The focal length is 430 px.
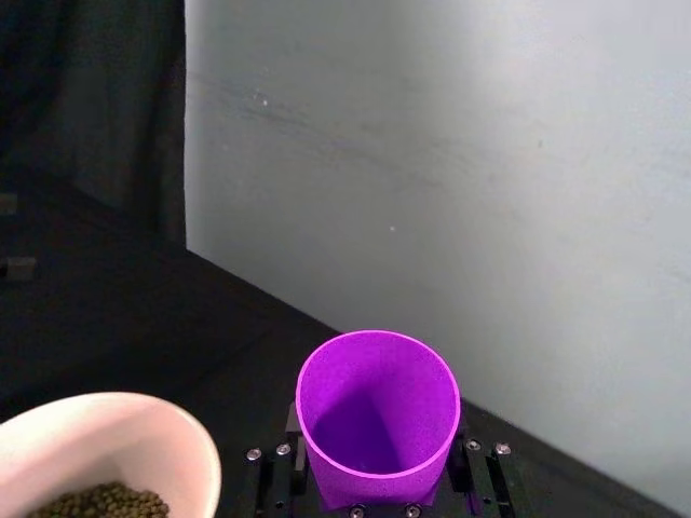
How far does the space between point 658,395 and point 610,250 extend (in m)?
0.24

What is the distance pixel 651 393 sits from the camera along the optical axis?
641mm

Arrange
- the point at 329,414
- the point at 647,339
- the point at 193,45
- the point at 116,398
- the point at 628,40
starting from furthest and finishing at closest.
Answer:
the point at 193,45, the point at 647,339, the point at 628,40, the point at 116,398, the point at 329,414

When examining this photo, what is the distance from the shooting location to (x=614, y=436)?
0.69m

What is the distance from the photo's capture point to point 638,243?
0.59 m

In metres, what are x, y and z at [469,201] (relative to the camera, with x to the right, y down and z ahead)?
(0.202, -0.095, 0.689)

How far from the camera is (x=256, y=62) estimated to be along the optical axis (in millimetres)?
807

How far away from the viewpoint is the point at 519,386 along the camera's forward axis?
0.74 meters

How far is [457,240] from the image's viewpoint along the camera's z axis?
71.7 cm

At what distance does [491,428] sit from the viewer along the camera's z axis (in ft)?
1.39

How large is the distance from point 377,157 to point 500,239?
0.819ft

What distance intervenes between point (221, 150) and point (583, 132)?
679mm

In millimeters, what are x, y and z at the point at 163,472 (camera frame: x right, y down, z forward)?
(-119, 139, 276)

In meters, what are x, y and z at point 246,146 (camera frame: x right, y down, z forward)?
(-0.201, -0.234, 0.873)

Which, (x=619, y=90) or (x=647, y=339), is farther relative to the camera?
(x=647, y=339)

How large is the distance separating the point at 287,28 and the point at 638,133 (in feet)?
1.92

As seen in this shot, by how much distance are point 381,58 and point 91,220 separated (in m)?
0.52

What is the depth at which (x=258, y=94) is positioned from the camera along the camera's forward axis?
2.702ft

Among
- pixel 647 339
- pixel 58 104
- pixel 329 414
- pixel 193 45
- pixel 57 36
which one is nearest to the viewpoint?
pixel 329 414

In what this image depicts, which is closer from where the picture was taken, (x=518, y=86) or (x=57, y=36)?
(x=518, y=86)

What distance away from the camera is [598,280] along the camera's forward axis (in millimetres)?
630

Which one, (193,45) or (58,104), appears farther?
(193,45)

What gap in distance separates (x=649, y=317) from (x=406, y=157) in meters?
0.44
